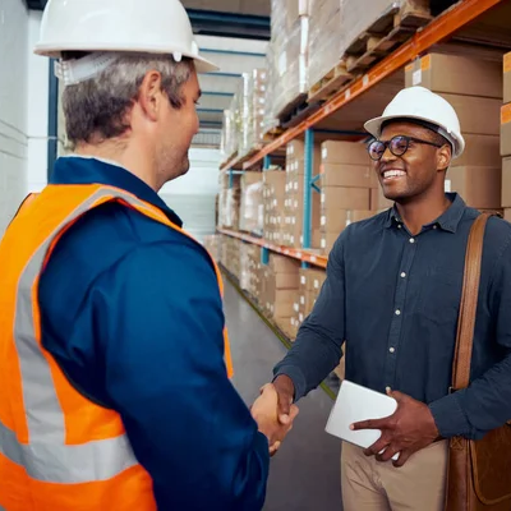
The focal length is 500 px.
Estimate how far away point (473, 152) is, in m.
2.703
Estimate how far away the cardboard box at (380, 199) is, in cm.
497.5
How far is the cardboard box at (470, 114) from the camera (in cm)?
270.1
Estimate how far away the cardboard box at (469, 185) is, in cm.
257.8
